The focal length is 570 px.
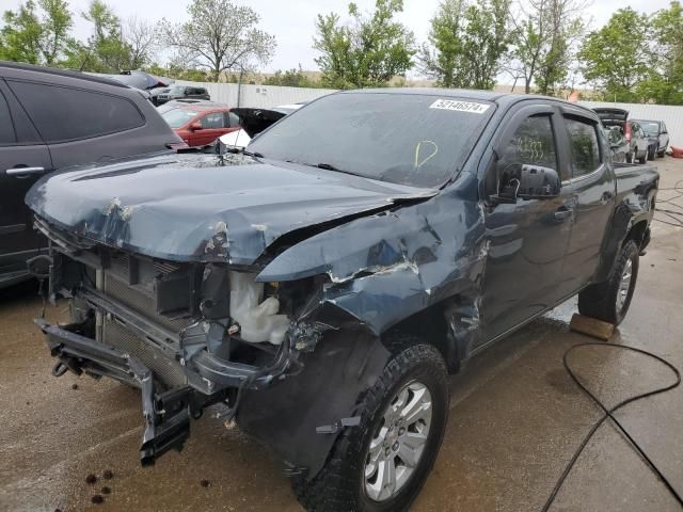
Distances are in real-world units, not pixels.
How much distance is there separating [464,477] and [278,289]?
63.4 inches

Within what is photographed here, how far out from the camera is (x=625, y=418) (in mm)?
3738

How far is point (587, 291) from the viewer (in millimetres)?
5090

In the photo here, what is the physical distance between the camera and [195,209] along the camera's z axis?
203cm

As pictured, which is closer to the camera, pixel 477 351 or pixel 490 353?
pixel 477 351

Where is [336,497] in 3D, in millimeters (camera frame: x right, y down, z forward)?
(-18, 928, 2186)

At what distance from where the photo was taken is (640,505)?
287 centimetres

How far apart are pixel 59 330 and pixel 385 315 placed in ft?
5.03

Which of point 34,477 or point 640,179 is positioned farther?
point 640,179

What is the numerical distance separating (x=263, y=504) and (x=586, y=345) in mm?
3444

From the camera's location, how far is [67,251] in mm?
2479

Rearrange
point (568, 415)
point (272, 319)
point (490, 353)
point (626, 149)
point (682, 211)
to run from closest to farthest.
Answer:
point (272, 319)
point (568, 415)
point (490, 353)
point (682, 211)
point (626, 149)

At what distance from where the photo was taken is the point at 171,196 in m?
2.20

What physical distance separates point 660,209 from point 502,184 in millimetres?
11229

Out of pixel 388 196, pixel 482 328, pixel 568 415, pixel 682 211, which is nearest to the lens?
pixel 388 196

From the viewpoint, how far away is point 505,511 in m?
2.73

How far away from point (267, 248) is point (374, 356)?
2.15ft

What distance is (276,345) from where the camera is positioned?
2051 millimetres

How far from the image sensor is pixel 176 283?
2088 millimetres

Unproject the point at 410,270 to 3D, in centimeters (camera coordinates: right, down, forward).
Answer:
(27, 6, 226)

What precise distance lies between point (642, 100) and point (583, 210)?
4444cm

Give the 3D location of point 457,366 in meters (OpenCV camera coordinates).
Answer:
(0.57, 0.54, 2.80)

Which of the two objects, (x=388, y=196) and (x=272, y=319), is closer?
(x=272, y=319)
